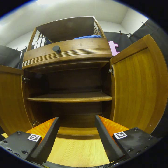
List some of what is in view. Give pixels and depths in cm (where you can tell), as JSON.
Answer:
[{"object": "blue cloth", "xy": [88, 36], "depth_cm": 41.5}, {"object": "light wooden table", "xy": [78, 151]}, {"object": "wooden shoe cabinet", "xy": [67, 52], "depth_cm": 37.6}, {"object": "round knob", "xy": [56, 48], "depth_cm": 33.8}]

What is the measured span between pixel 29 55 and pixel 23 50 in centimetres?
89.0

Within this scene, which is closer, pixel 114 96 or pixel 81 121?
pixel 114 96

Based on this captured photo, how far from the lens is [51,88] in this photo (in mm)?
783

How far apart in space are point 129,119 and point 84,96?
347 millimetres

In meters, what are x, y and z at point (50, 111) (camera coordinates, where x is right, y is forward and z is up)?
(-0.379, 0.736, -0.365)

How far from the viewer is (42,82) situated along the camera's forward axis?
643 mm

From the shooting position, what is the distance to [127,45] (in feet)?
3.003

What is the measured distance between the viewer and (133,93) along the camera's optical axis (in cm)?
21.2

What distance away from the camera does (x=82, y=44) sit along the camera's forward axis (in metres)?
0.378

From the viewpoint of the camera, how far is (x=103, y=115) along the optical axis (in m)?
0.625

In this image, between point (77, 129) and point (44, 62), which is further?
point (77, 129)

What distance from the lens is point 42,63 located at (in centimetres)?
37.3

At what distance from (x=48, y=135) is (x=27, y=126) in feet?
1.771

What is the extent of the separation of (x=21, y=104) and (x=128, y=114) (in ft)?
1.996

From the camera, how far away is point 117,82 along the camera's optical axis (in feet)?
1.077

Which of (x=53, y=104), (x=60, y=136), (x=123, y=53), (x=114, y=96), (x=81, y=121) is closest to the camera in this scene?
(x=123, y=53)

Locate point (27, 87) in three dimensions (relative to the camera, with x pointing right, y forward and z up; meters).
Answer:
(-0.410, 0.430, -0.026)
